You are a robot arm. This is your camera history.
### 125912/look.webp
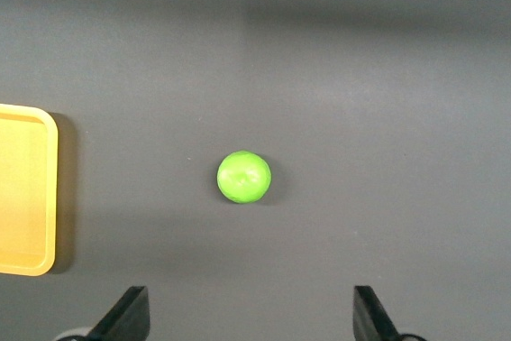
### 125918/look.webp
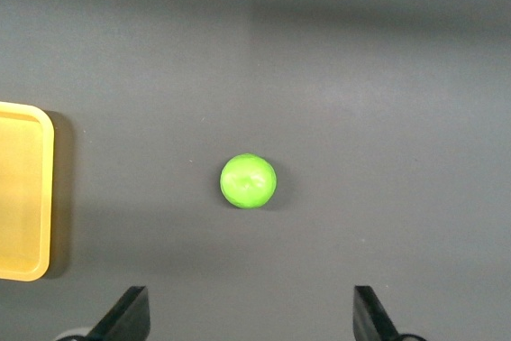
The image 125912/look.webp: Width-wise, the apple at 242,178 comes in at 7.8 cm.
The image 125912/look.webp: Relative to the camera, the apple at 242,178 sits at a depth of 48.2 cm.
